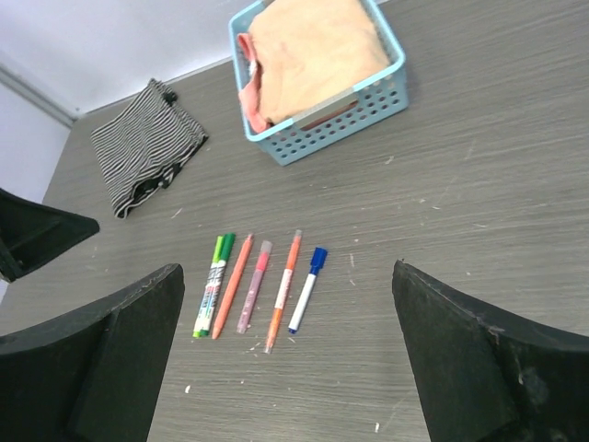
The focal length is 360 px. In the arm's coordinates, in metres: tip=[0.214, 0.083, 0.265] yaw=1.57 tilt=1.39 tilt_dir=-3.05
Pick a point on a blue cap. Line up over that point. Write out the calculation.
Blue cap: at (319, 255)
Where the gripper would land: (399, 355)
Error right in the picture ≈ -0.075 m
Error up in the picture ≈ 0.117 m
Picture right, in the arm's axes = (cos(yaw), sin(yaw)) = (cos(1.57), sin(1.57)) = (0.001, 1.000)
Picture up, in the arm's axes = (-sin(yaw), cos(yaw)) = (-1.000, 0.001)
Move = error right * picture right + error up * picture up = -0.075 * (0.001, 1.000) + 0.117 * (-1.000, 0.001) = (-0.117, -0.075) m
Target = tip + move = (0.214, 0.083) + (-0.117, -0.075) = (0.097, 0.008) m
Distance to move = sqrt((-0.117)^2 + (-0.075)^2) = 0.139 m
Lined up before the move (within 0.02 m)? 0.139 >= 0.02, so no
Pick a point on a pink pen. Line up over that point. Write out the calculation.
Pink pen: at (267, 246)
Where the gripper would land: (399, 355)
Error right in the picture ≈ -0.147 m
Error up in the picture ≈ 0.144 m
Picture right, in the arm's axes = (cos(yaw), sin(yaw)) = (cos(1.57), sin(1.57)) = (0.001, 1.000)
Picture up, in the arm's axes = (-sin(yaw), cos(yaw)) = (-1.000, 0.001)
Move = error right * picture right + error up * picture up = -0.147 * (0.001, 1.000) + 0.144 * (-1.000, 0.001) = (-0.144, -0.147) m
Target = tip + move = (0.214, 0.083) + (-0.144, -0.147) = (0.070, -0.064) m
Distance to move = sqrt((-0.144)^2 + (-0.147)^2) = 0.206 m
Lined up before the move (within 0.02 m)? 0.206 >= 0.02, so no
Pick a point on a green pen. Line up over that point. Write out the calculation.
Green pen: at (230, 237)
Where the gripper would land: (399, 355)
Error right in the picture ≈ -0.206 m
Error up in the picture ≈ 0.169 m
Picture right, in the arm's axes = (cos(yaw), sin(yaw)) = (cos(1.57), sin(1.57)) = (0.001, 1.000)
Picture up, in the arm's axes = (-sin(yaw), cos(yaw)) = (-1.000, 0.001)
Move = error right * picture right + error up * picture up = -0.206 * (0.001, 1.000) + 0.169 * (-1.000, 0.001) = (-0.169, -0.206) m
Target = tip + move = (0.214, 0.083) + (-0.169, -0.206) = (0.045, -0.123) m
Distance to move = sqrt((-0.169)^2 + (-0.206)^2) = 0.266 m
Lined up before the move (within 0.02 m)? 0.266 >= 0.02, so no
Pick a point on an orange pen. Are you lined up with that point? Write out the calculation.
Orange pen: at (237, 271)
Where the gripper would land: (399, 355)
Error right in the picture ≈ -0.190 m
Error up in the picture ≈ 0.117 m
Picture right, in the arm's axes = (cos(yaw), sin(yaw)) = (cos(1.57), sin(1.57)) = (0.001, 1.000)
Picture up, in the arm's axes = (-sin(yaw), cos(yaw)) = (-1.000, 0.001)
Move = error right * picture right + error up * picture up = -0.190 * (0.001, 1.000) + 0.117 * (-1.000, 0.001) = (-0.117, -0.190) m
Target = tip + move = (0.214, 0.083) + (-0.117, -0.190) = (0.097, -0.107) m
Distance to move = sqrt((-0.117)^2 + (-0.190)^2) = 0.223 m
Lined up (within 0.02 m)? 0.223 >= 0.02, so no
